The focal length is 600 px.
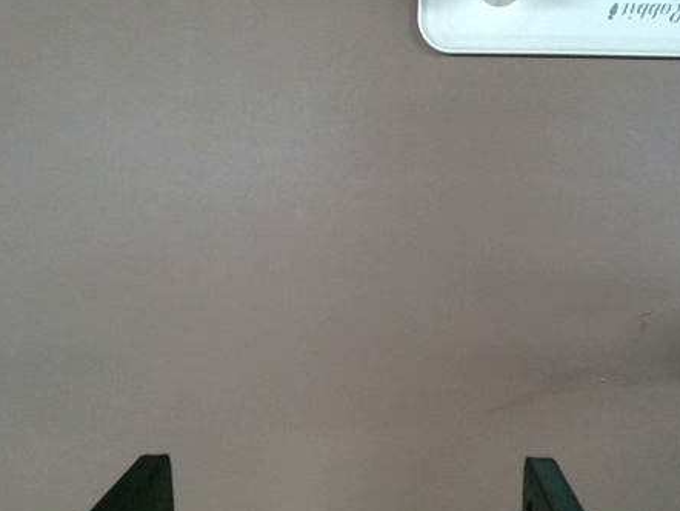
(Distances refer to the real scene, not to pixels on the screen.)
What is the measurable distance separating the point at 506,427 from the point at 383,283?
205 mm

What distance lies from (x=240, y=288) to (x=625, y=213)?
41.2 centimetres

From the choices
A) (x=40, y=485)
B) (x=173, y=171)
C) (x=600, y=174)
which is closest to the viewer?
(x=600, y=174)

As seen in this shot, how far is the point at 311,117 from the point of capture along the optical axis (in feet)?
2.048

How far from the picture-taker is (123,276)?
2.181 feet

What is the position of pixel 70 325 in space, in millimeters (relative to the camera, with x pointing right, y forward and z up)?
(-297, 678, -78)

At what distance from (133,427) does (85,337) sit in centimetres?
11.3

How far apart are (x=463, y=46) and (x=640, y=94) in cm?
18.5

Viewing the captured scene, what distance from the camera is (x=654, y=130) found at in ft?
1.912

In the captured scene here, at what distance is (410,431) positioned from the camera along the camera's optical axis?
64.3 cm

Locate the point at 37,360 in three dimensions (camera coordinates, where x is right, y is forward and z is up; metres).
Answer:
(-0.336, 0.686, -0.118)

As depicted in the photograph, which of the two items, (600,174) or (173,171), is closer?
(600,174)

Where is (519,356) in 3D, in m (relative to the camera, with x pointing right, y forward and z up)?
(0.191, 0.621, -0.108)

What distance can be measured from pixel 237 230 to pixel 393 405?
0.252m

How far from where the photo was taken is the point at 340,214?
0.630 metres

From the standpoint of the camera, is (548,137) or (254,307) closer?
(548,137)

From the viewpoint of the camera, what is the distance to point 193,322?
66.0cm

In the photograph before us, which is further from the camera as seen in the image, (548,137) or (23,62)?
(23,62)

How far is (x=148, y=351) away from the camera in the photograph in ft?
2.197

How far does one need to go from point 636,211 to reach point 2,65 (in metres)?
0.682

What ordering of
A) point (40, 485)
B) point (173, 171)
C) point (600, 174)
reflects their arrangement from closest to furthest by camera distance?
1. point (600, 174)
2. point (173, 171)
3. point (40, 485)

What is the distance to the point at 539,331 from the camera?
0.616 meters

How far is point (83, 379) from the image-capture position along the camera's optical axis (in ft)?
2.237
